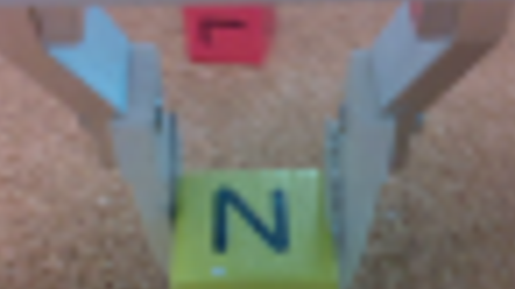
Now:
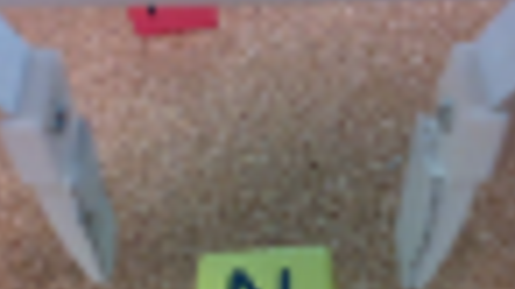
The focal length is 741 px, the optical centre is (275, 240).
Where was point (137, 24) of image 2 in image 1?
[193, 50]
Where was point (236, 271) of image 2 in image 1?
moved
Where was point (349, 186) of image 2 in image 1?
hidden
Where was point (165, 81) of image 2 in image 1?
[203, 102]
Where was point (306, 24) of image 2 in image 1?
[347, 77]
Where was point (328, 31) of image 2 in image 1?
hidden
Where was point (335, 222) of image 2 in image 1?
hidden
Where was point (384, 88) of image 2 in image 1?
hidden
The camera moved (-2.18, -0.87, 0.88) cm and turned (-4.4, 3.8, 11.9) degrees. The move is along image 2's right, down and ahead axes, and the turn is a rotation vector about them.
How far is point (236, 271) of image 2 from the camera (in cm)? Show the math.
Match in image 1: it moved, so can't triangulate
Depth by eye ~ 18.9 cm
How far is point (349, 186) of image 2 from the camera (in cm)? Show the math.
Match in image 1: hidden, so can't triangulate
Depth by eye ~ 25.4 cm
